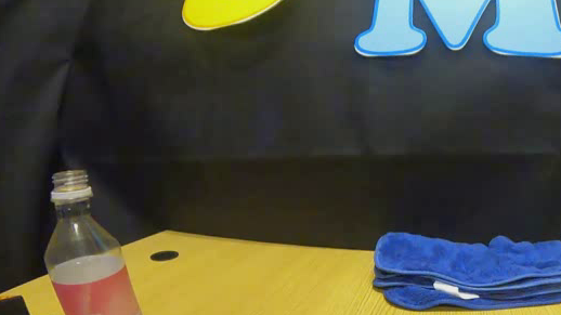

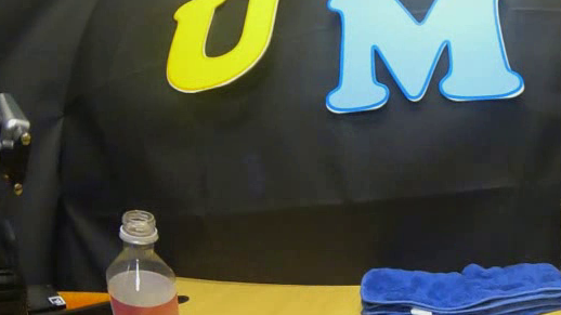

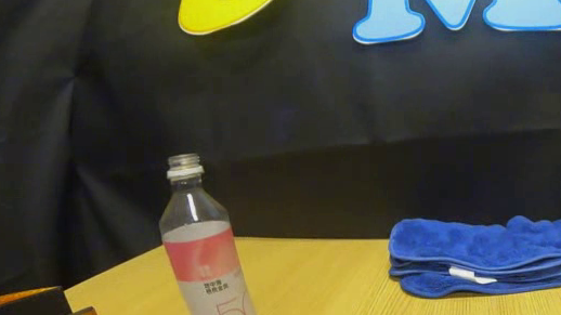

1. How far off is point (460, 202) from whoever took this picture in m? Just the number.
0.497
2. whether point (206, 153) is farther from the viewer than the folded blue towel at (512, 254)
yes
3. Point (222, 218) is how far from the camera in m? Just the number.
0.278
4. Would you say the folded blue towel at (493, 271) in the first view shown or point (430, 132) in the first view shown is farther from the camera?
point (430, 132) in the first view shown
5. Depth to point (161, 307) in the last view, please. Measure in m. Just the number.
0.424
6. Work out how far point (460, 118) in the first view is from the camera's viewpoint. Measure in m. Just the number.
0.500
